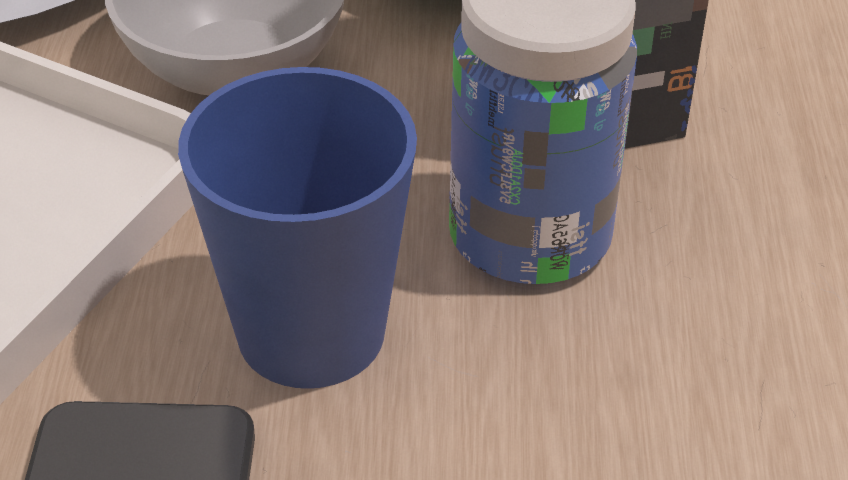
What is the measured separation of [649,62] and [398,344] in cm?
14.8

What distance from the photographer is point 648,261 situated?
0.540m

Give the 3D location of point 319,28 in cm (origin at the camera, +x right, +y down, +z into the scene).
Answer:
(-4.1, -8.3, 57.7)

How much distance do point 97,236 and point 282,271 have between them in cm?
12.6

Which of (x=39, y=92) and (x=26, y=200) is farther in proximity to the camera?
(x=39, y=92)

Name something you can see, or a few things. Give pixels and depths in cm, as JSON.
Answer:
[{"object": "bowl", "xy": [222, 37], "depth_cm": 63.0}, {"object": "cup", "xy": [302, 264], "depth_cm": 44.2}]

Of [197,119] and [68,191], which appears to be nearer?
[197,119]

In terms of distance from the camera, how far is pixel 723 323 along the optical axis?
0.518 m

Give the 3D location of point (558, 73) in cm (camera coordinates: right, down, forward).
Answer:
(4.2, -5.2, 46.0)

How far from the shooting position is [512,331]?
514 millimetres

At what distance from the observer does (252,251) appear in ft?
1.446

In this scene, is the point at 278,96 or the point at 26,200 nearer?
the point at 278,96

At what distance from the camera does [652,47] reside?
21.71 inches

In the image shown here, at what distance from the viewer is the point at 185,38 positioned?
0.629m

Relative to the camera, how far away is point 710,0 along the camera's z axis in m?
0.659

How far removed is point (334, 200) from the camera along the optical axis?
19.89 inches

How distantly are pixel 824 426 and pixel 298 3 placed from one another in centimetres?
28.8
